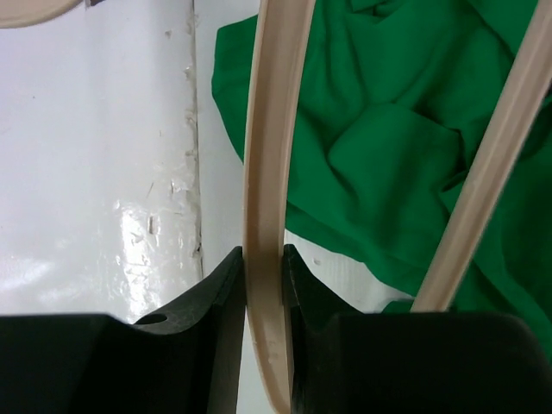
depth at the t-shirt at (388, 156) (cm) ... 23.5
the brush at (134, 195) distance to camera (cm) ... not in the image
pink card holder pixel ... not found
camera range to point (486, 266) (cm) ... 21.4
